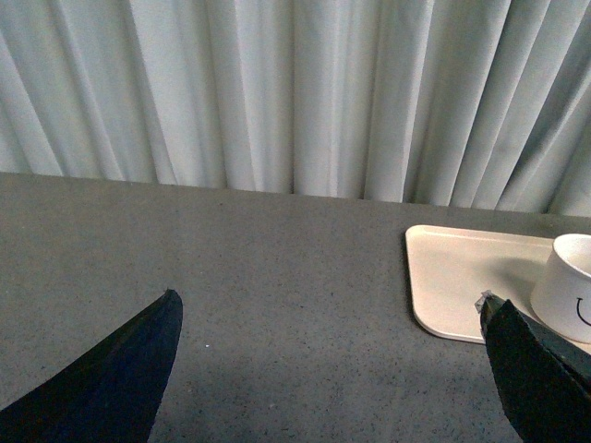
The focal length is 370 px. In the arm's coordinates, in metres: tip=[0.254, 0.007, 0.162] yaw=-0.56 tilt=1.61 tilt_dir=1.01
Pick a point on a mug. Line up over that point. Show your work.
Mug: at (560, 295)
Going straight down, the gripper lands: below the picture
Offset right in the picture ≈ 0.261 m
Offset up in the picture ≈ 0.212 m
Picture right, in the arm's axes = (cos(yaw), sin(yaw)) = (cos(-0.56), sin(-0.56)) = (0.847, -0.531)
Picture up, in the arm's axes = (-sin(yaw), cos(yaw)) = (0.531, 0.847)
Move = offset right · picture right + offset up · picture up = 0.261 · (0.847, -0.531) + 0.212 · (0.531, 0.847) = (0.334, 0.041) m
Target = tip + move = (0.254, 0.007) + (0.334, 0.041) = (0.588, 0.048) m
Distance to move = √(0.334² + 0.041²) = 0.337 m
Already lined up (within 0.02 m)? 0.337 ≥ 0.02, so no
